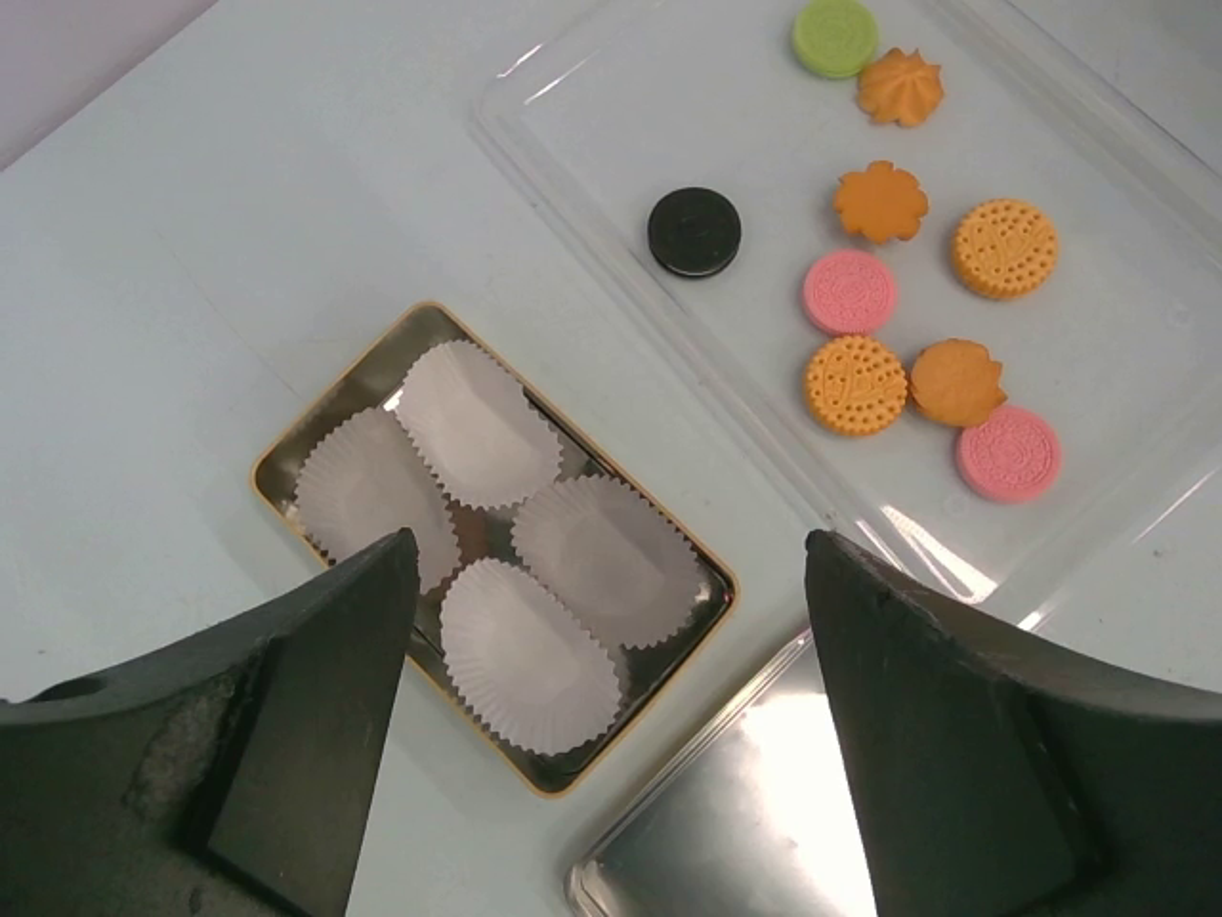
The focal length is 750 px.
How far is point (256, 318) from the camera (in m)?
0.39
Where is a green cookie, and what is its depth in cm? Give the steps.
Location: (833, 56)
Edge pixels: (793, 39), (877, 39)
Size in pixels = 877 - 793 = 84 px
True size ≈ 4.4 cm
Distance = focal length * true size / size in pixels = 750 * 4.4 / 84 = 39.3 cm
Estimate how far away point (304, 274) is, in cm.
39.0
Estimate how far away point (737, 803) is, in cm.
32.1
